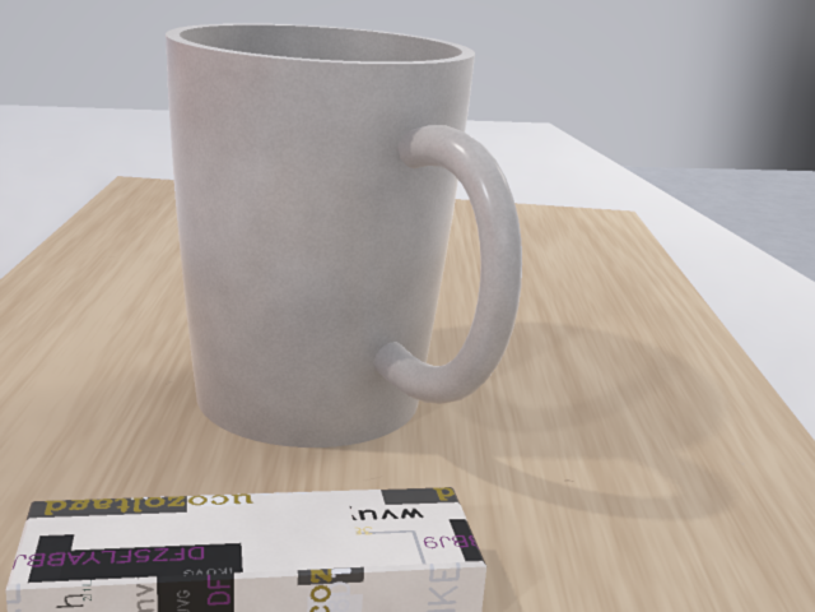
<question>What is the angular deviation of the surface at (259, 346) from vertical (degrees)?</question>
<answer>5 degrees</answer>
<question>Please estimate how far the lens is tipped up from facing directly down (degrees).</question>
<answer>70 degrees</answer>
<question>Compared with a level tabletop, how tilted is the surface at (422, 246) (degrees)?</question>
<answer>85 degrees</answer>
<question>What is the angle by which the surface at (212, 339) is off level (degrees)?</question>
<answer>84 degrees</answer>
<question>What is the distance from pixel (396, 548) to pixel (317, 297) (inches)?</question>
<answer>3 in</answer>
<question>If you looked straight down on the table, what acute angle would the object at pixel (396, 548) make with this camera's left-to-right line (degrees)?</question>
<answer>10 degrees</answer>
